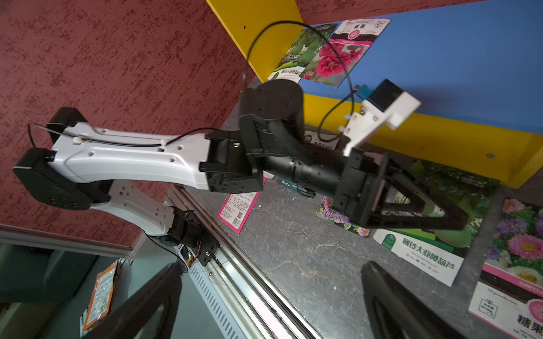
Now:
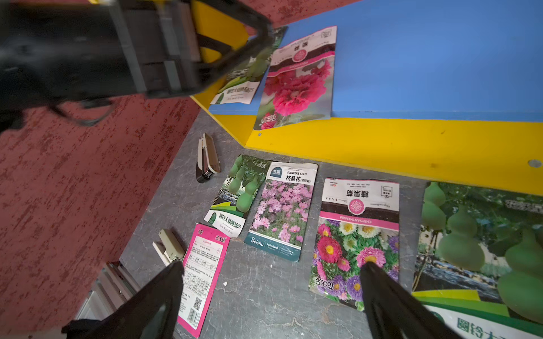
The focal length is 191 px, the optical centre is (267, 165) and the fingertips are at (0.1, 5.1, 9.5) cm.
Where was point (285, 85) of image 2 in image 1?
[332, 54]
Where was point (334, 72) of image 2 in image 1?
[360, 59]
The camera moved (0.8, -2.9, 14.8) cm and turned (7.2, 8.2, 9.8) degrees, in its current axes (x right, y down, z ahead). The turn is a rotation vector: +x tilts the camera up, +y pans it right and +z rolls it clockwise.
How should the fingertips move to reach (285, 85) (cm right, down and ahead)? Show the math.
Same point in image 1: (332, 54)
Lens distortion: small, but non-square pixels can throw off triangulation
Depth ≈ 29.2 cm
Right of the camera ≈ 2.8 cm
Down from the camera ≈ -11.5 cm
From the fingertips = (right, down, depth) - fingertips = (2.8, -11.5, 29.2) - (0.1, 5.1, 9.5) = (2.7, -16.6, 19.7) cm
Would closing now pinch that exact spot? no
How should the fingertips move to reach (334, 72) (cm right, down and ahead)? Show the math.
Same point in image 1: (360, 59)
Lens distortion: small, but non-square pixels can throw off triangulation
Depth ≈ 25.8 cm
Right of the camera ≈ 9.0 cm
Down from the camera ≈ -11.8 cm
From the fingertips = (right, down, depth) - fingertips = (9.0, -11.8, 25.8) - (0.1, 5.1, 9.5) = (8.9, -16.9, 16.3) cm
Would closing now pinch that exact spot? no
